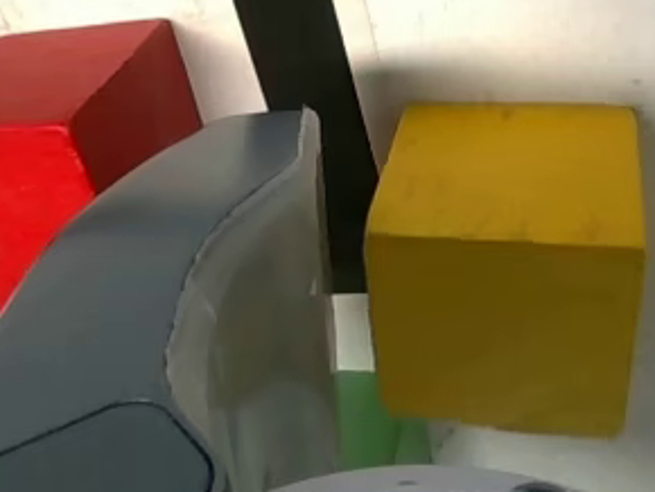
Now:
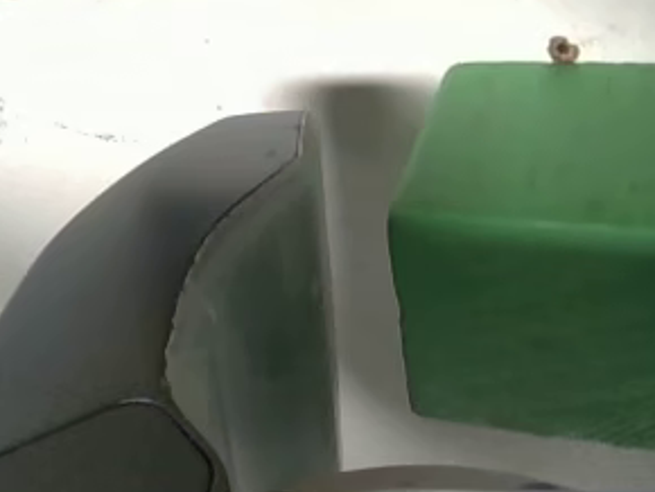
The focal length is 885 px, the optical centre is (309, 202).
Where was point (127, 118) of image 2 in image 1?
hidden
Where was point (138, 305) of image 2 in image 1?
on the gripper
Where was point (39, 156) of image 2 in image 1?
out of view
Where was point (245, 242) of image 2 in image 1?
on the gripper
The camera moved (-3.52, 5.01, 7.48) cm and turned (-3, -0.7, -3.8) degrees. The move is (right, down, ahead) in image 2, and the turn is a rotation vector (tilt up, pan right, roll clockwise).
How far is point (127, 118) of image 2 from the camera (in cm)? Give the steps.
Same point in image 1: hidden, so can't triangulate
Depth by eye: about 17.0 cm
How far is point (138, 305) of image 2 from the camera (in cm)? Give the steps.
Same point in image 1: it moves with the camera, so can't triangulate
Depth by eye: about 8.5 cm
